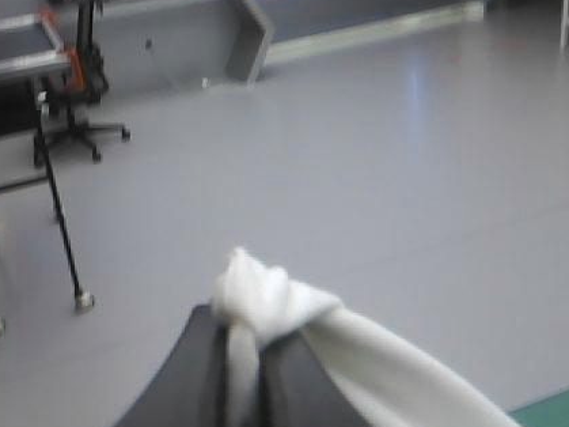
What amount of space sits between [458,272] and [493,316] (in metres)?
0.220

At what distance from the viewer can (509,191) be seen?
252.1 cm

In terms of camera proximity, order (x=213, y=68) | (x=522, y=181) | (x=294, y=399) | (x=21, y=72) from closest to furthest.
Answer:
(x=294, y=399), (x=21, y=72), (x=522, y=181), (x=213, y=68)

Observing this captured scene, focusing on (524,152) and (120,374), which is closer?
(120,374)

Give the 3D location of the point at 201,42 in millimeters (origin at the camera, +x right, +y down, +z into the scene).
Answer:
(-488, -1008, 3891)

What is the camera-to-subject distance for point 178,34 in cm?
381.3

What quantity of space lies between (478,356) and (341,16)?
299.2cm

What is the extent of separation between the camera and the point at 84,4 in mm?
3273

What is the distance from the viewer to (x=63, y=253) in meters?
2.422

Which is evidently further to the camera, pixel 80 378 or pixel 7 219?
pixel 7 219

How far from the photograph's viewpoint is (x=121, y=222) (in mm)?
2598

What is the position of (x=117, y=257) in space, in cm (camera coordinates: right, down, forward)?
(-59.0, 15.7, 235.2)

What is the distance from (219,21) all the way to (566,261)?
251.0 centimetres

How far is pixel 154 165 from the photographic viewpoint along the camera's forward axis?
3.083 meters

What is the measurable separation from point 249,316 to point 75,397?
5.771 feet

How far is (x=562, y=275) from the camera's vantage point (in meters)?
2.024

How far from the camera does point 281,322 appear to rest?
0.350 feet
